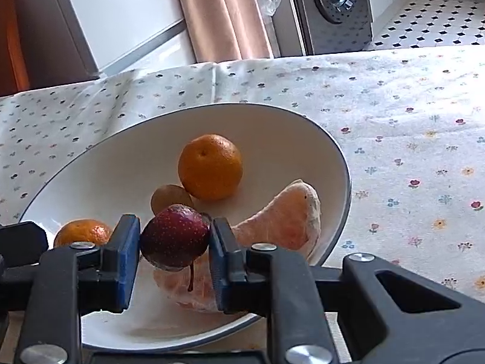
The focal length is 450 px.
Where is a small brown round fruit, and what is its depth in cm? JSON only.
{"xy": [172, 192], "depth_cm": 28.2}
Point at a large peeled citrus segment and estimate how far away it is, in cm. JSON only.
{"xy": [289, 222], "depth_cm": 20.3}
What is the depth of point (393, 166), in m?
0.27
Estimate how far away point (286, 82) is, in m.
0.42
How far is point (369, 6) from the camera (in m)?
1.99
